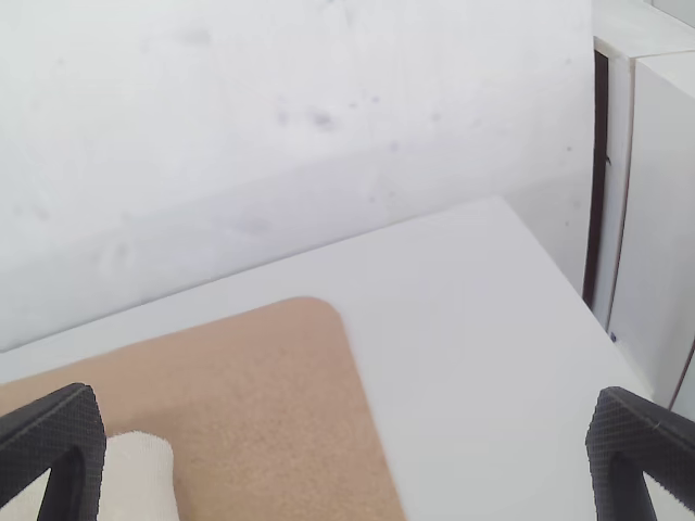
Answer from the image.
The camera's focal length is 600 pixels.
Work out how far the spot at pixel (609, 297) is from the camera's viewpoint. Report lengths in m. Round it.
1.02 m from the camera.
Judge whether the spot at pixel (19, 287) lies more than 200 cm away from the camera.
No
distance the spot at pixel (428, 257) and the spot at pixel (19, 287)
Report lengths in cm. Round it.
I get 64 cm.
